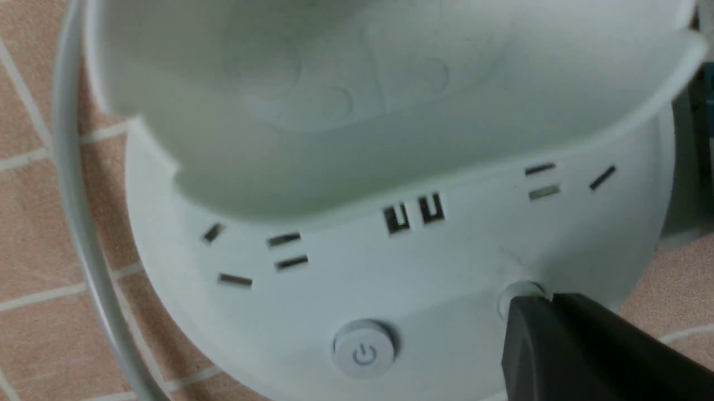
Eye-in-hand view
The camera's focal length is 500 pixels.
Is a power-symbol button in the frame? Answer yes or no.
Answer:
yes
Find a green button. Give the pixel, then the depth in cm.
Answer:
I don't see the green button anywhere in the frame.
Give the depth of the surface at column 521, row 282 relative to the camera.
Answer:
approx. 13.2cm
depth check: the surface at column 652, row 298 beyond the surface at column 511, row 119? Answer yes or no.
Answer:
yes
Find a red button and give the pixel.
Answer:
The camera can't see the red button from here.
